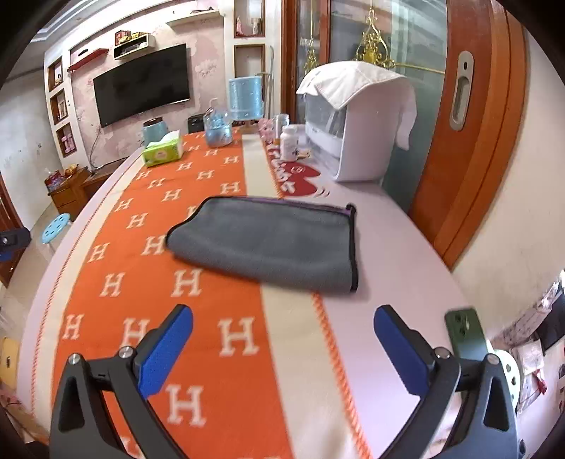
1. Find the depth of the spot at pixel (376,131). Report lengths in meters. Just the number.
0.402
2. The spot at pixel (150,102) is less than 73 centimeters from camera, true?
no
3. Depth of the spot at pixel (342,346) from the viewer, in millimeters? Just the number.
229
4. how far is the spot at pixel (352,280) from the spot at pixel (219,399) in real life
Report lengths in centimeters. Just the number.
21.7
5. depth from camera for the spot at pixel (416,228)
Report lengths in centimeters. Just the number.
39.3
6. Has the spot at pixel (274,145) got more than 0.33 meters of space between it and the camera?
yes
